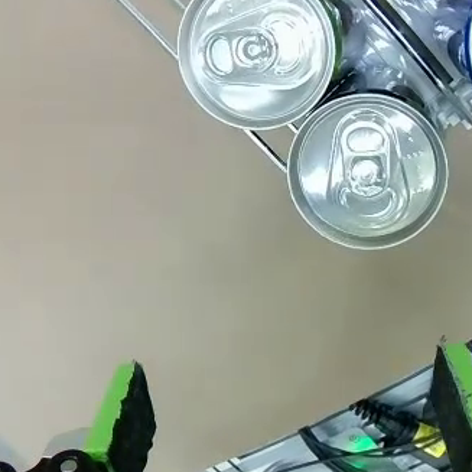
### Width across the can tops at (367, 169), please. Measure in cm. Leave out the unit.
5.1

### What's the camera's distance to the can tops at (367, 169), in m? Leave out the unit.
0.163

